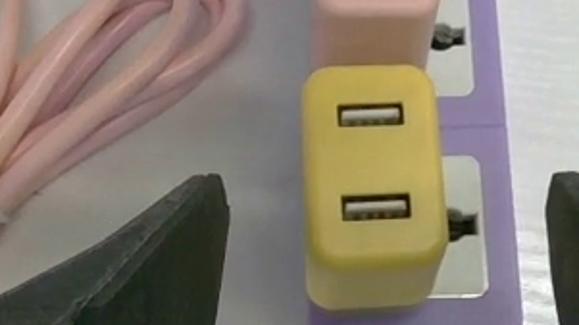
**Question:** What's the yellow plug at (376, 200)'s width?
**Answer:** About 25 millimeters

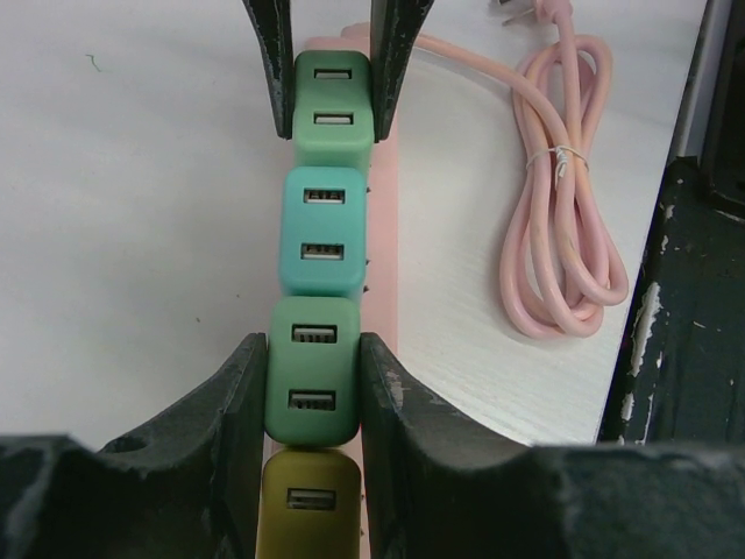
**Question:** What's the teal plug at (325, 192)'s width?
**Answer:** About 25 millimeters

